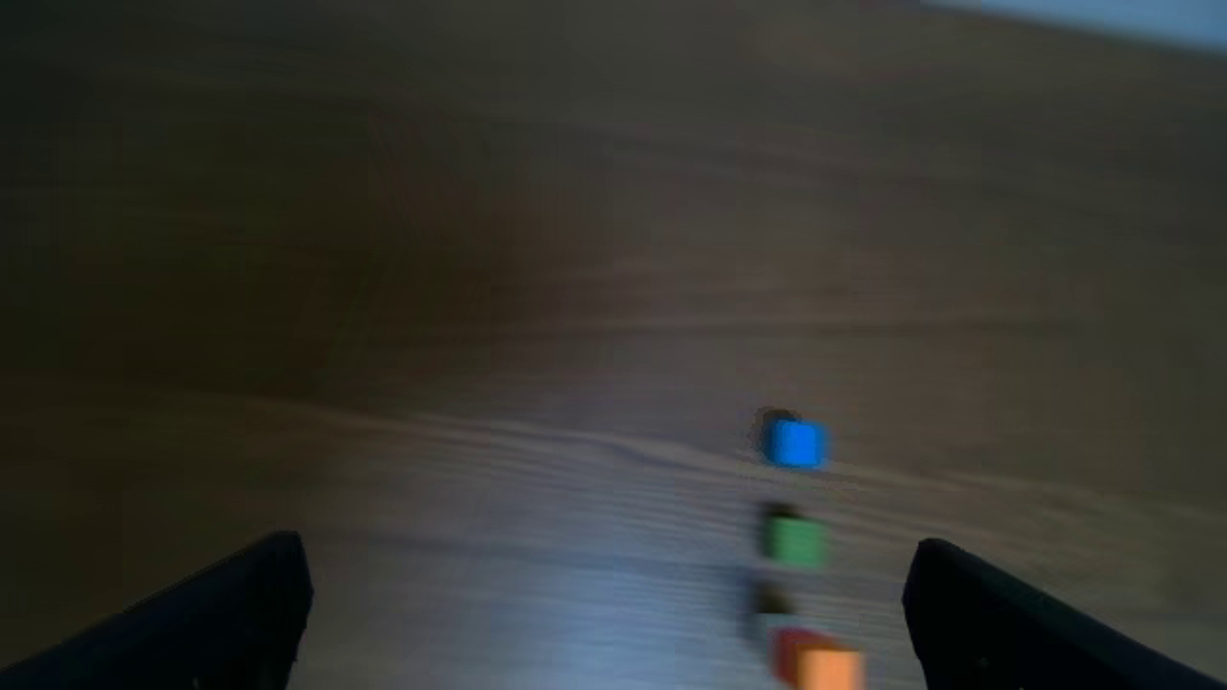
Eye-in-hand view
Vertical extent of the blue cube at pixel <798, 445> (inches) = 1.0
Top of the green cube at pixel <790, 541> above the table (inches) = 1.1
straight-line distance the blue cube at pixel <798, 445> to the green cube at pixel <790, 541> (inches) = 2.3
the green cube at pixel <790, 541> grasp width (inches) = 1.3
